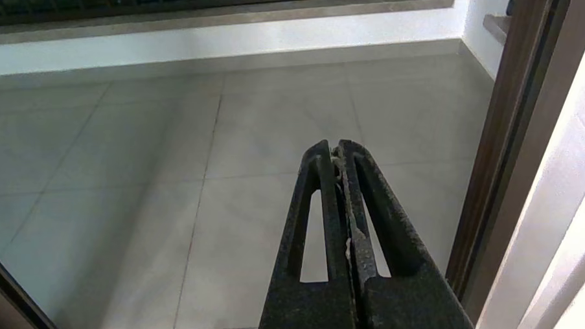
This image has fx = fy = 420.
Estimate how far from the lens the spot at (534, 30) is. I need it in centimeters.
I'd say 40.2cm.
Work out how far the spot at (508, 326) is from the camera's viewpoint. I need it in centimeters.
I'd say 57.9cm.
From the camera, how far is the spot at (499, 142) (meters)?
0.494m from the camera.
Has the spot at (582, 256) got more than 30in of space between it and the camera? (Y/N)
N
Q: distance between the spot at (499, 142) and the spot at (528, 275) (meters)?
It comes to 0.169m.
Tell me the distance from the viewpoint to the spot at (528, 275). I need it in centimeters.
About 50.0cm.
